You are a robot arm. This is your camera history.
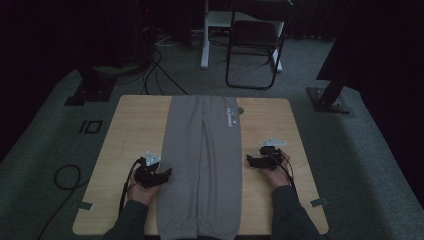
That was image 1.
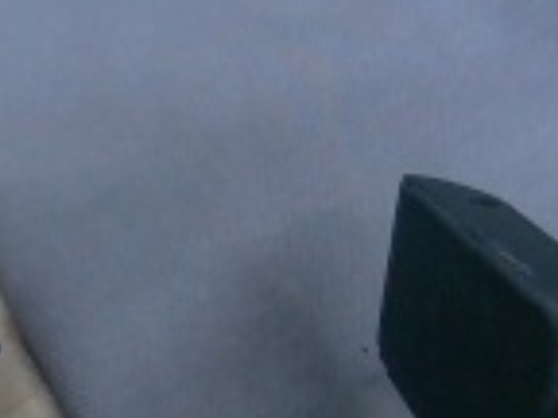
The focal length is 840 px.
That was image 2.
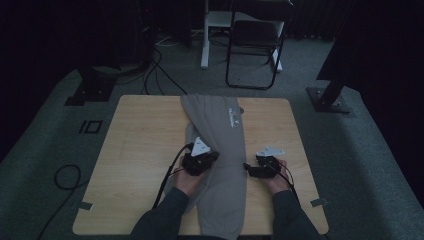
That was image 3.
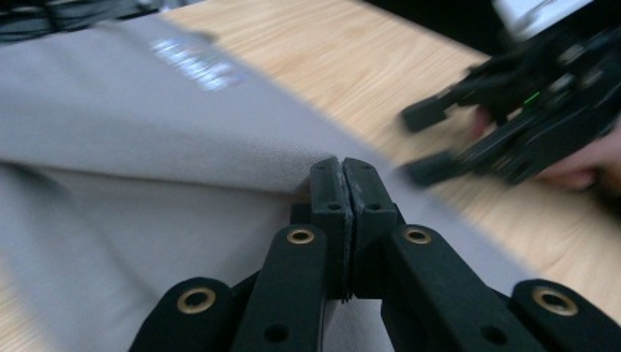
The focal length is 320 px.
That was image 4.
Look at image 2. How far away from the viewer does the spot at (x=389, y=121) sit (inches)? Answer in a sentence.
The camera sees the spot at (x=389, y=121) at a depth of 5.0 inches.
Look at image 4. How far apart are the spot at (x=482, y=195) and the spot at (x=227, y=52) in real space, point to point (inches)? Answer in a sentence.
The distance separating the spot at (x=482, y=195) and the spot at (x=227, y=52) is roughly 11.5 inches.
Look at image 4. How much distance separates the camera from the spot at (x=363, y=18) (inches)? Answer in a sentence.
In camera coordinates, the spot at (x=363, y=18) has a depth of 17.3 inches.
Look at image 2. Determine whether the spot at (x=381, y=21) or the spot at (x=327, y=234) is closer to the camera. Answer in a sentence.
Of the spot at (x=381, y=21) and the spot at (x=327, y=234), the one in front from the camera's view is the spot at (x=327, y=234).
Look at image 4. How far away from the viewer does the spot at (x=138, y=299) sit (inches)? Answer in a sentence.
Looking through the camera, the spot at (x=138, y=299) is about 6.8 inches away.
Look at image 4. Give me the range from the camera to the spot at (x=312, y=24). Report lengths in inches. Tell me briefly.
The spot at (x=312, y=24) is at a depth of 16.3 inches.
